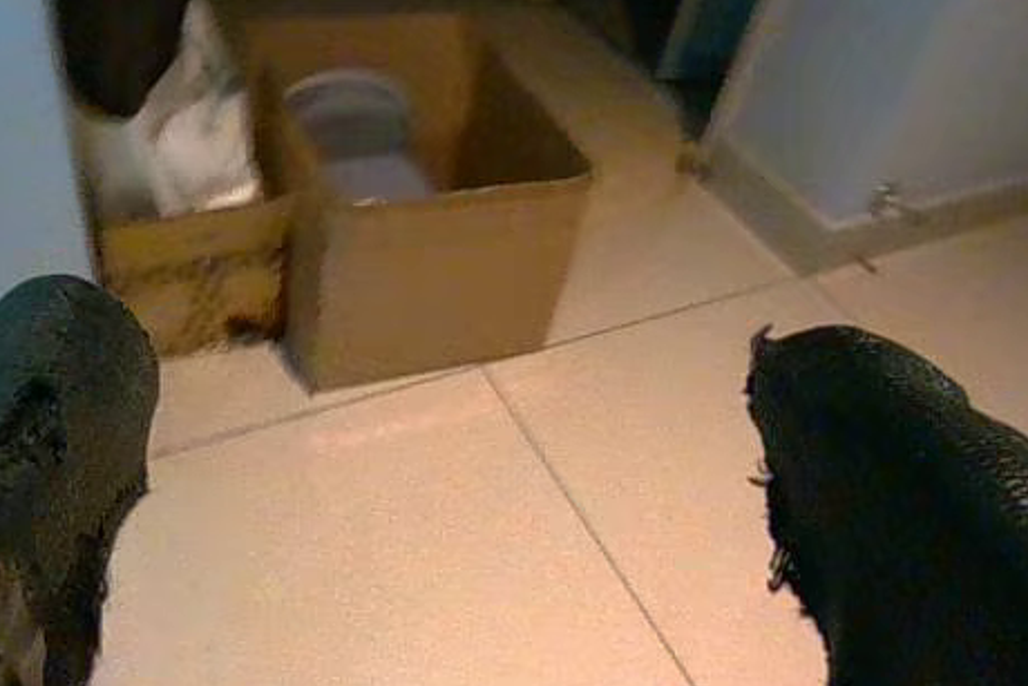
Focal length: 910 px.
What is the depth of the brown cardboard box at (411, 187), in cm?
95.6
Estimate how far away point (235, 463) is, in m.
0.963
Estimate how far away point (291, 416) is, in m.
1.009
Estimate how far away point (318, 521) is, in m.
0.924
